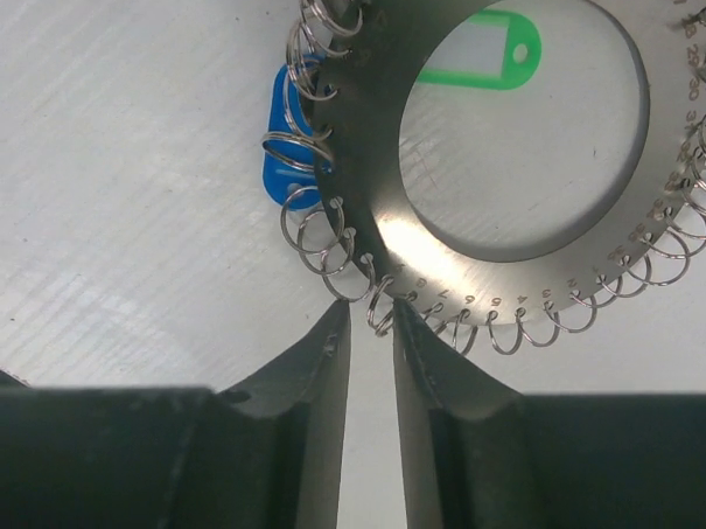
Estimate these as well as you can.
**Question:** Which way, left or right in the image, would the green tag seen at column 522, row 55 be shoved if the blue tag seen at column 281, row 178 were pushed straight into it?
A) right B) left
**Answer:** A) right

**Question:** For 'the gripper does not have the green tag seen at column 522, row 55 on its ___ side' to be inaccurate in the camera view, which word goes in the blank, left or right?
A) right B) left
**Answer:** A) right

